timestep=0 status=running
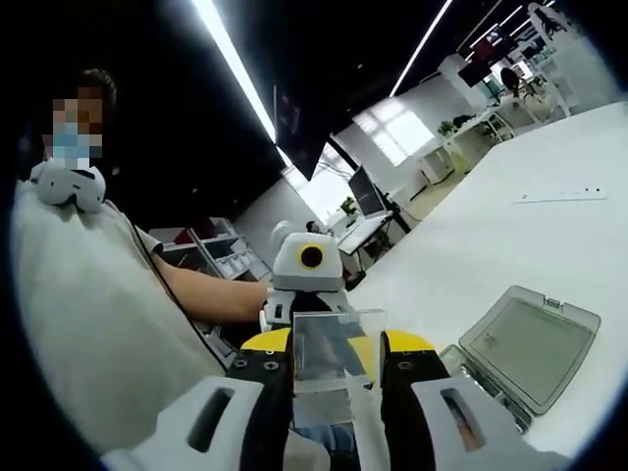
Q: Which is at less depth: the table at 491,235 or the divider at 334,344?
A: the divider
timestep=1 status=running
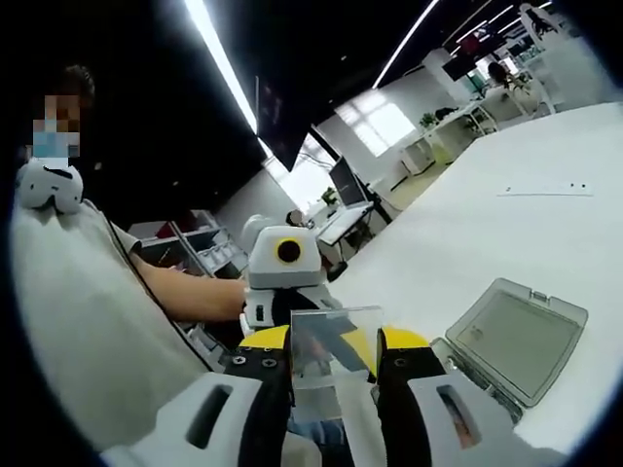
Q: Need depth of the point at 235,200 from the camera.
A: roughly 4362 millimetres
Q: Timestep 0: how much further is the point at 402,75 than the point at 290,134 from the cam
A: roughly 2526 millimetres
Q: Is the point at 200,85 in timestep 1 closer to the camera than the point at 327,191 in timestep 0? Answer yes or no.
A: yes
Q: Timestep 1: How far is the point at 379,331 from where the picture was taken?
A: roughly 102 millimetres
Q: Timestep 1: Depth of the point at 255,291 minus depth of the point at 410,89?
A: roughly -3928 millimetres
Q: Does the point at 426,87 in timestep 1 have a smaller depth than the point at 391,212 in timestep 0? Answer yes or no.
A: no
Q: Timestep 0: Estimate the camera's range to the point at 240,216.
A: roughly 4544 millimetres
